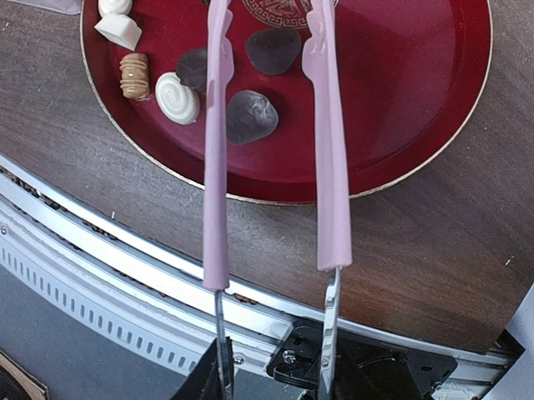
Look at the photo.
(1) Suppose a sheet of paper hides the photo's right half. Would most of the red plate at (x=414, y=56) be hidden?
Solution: yes
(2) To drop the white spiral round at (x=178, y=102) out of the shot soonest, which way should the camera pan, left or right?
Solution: right
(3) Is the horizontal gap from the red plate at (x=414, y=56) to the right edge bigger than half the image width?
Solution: no
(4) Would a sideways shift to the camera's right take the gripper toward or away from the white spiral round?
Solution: away from
